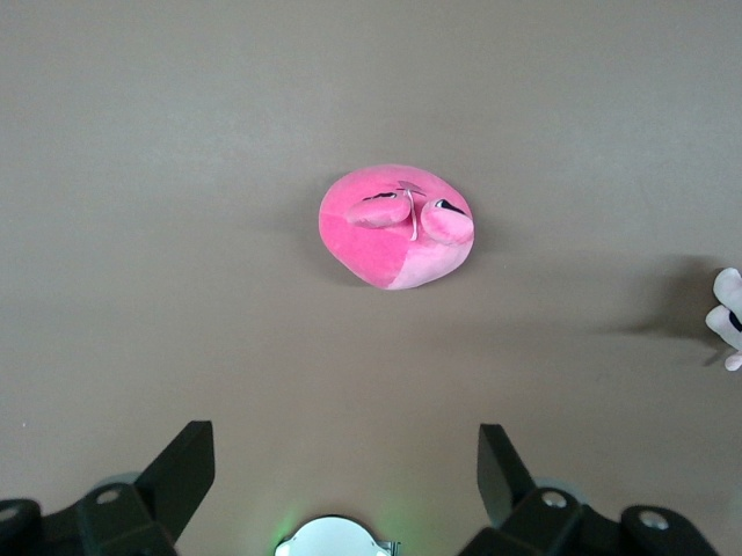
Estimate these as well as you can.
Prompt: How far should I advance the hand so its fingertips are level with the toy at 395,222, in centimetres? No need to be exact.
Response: 29 cm.

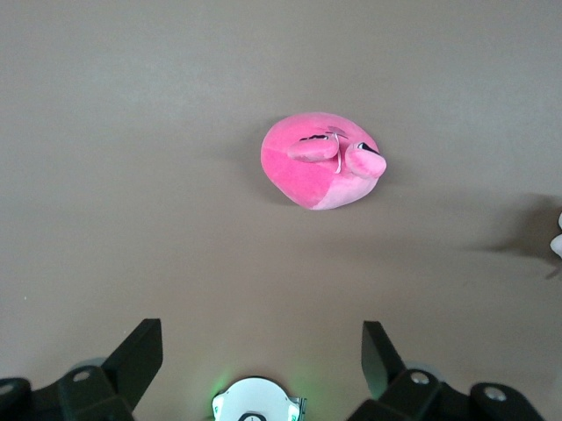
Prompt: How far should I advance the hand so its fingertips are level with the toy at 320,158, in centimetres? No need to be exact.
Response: 27 cm.

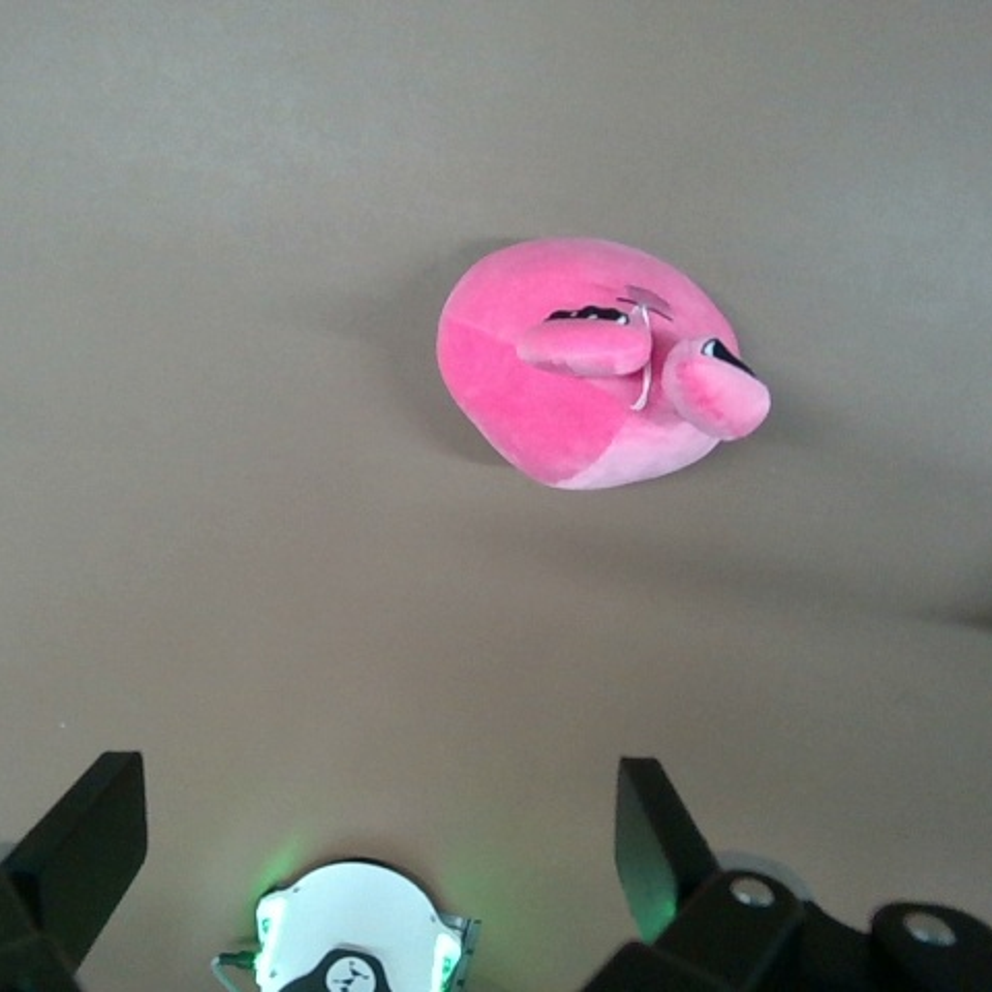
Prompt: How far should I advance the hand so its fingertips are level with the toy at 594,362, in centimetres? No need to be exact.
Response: 22 cm.

